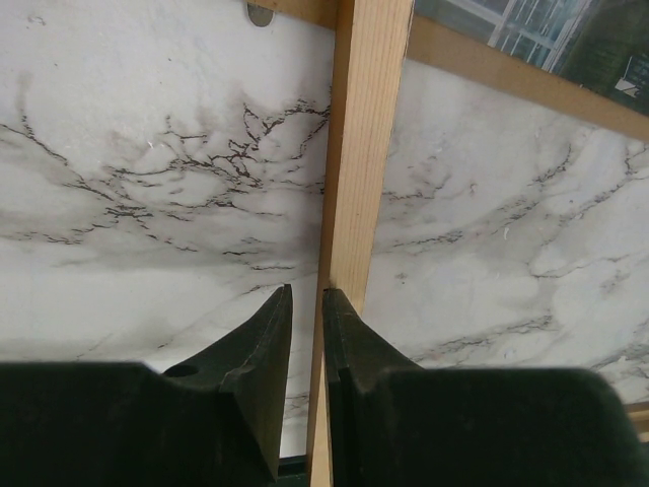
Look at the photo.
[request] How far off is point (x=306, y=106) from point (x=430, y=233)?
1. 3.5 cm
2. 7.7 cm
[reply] 2.
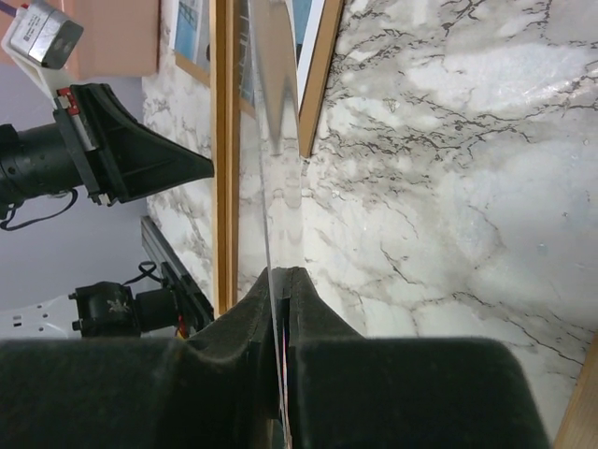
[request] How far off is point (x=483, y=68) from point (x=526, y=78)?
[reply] 1.9 cm
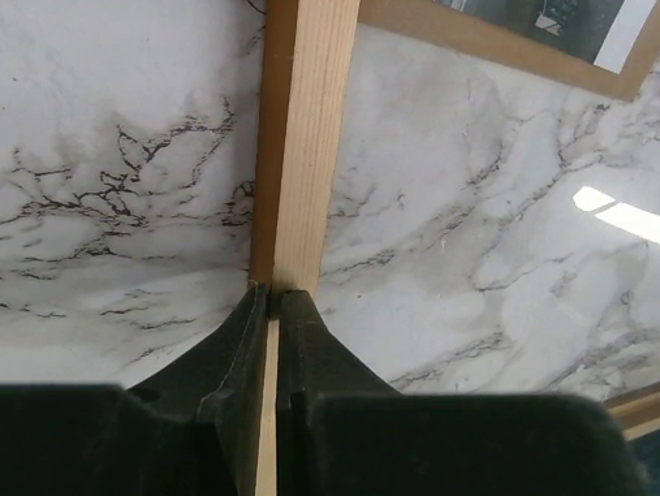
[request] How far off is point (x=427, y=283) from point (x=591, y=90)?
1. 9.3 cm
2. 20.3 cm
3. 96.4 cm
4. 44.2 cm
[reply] 1.
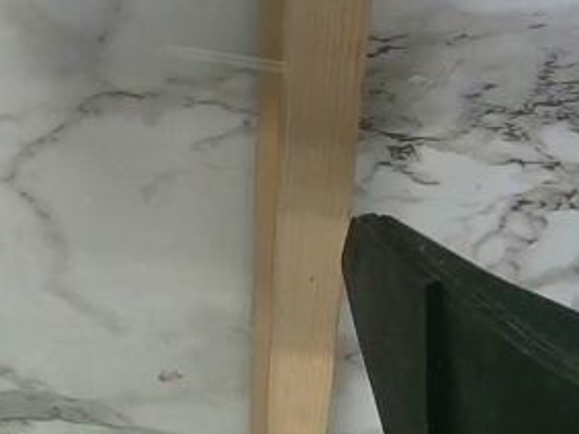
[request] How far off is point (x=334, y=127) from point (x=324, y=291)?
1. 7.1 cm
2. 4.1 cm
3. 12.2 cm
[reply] 2.
